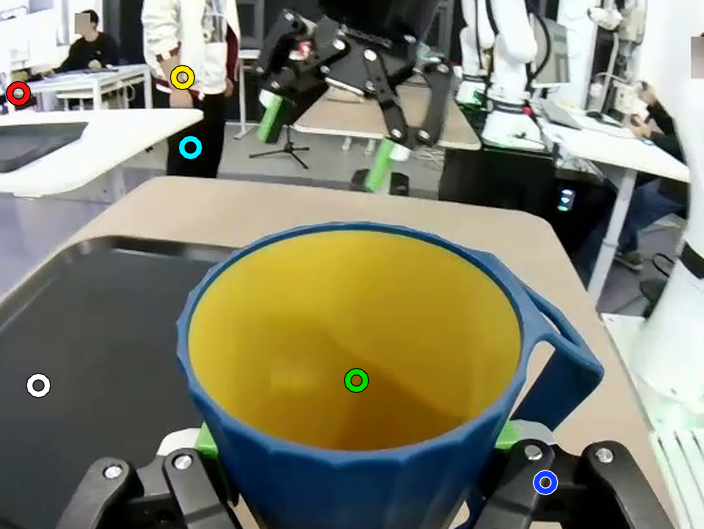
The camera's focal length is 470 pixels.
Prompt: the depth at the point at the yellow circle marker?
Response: Approx. 68.4in.

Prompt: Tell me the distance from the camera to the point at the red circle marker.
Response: Approx. 120.4in.

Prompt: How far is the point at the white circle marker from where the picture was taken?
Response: Approx. 11.7in.

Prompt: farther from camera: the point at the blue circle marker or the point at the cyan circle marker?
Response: The point at the cyan circle marker.

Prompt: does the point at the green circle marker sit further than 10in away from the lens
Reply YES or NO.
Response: NO.

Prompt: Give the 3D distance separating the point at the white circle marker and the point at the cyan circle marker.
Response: Approx. 66.5in.

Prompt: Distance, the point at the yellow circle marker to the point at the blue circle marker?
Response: Approx. 77.7in.

